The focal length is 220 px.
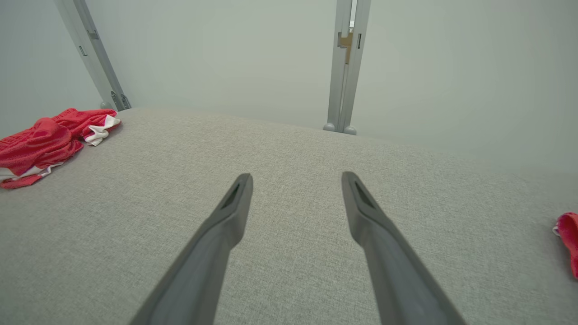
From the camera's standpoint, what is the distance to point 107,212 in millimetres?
269

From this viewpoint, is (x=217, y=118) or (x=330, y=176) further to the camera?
(x=217, y=118)

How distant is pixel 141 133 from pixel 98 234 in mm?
237

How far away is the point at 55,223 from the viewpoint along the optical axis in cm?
26.0

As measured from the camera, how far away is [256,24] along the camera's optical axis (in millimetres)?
644

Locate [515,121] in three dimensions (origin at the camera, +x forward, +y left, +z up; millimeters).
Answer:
(536, -568, 101)

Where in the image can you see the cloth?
[568, 235]

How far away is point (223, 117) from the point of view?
19.72 inches

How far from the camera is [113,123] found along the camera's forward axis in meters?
0.42

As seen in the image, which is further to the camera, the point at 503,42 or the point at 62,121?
the point at 503,42

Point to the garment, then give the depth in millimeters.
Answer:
(44, 142), 330 millimeters

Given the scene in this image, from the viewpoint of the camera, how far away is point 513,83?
1.634 ft

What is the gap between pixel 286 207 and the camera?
0.27 metres

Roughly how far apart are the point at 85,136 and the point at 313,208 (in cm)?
43.9

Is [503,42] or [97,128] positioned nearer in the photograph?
[97,128]

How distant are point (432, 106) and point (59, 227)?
778 mm

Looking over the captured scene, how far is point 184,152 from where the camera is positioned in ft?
1.20

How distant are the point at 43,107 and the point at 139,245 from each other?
2.948ft

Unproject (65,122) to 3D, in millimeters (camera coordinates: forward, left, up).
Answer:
(386, 405, 71)
